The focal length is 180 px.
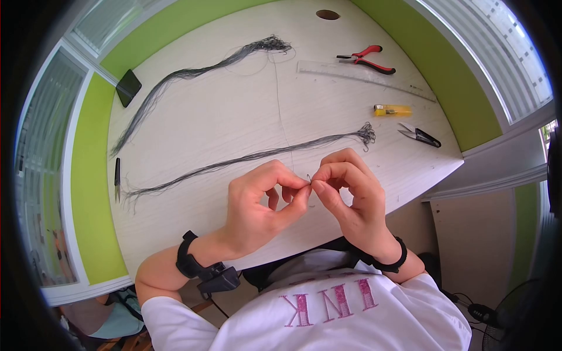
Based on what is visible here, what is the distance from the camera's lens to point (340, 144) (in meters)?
0.265

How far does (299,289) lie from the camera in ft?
0.744

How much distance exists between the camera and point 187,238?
220 millimetres

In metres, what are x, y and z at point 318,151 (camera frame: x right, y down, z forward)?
(0.043, -0.031, 0.264)

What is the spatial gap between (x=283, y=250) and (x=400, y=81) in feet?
1.249

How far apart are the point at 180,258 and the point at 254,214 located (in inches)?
5.17

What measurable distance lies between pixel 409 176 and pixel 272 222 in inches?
9.20

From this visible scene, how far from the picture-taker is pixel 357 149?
0.262 metres

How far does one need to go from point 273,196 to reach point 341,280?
6.41 inches

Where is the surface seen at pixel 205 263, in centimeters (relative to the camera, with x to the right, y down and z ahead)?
(-10.6, 11.6, 19.1)

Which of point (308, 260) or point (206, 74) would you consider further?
point (308, 260)

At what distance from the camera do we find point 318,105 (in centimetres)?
27.7

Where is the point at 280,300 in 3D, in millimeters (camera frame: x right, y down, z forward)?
(-13, 182, 208)

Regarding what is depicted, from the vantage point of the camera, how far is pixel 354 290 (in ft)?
0.645

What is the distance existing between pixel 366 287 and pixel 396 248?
0.075 meters

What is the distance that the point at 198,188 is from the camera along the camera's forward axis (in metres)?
0.263

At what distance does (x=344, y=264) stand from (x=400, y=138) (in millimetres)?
282

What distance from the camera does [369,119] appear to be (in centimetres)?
26.9

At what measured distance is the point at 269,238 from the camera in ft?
0.578
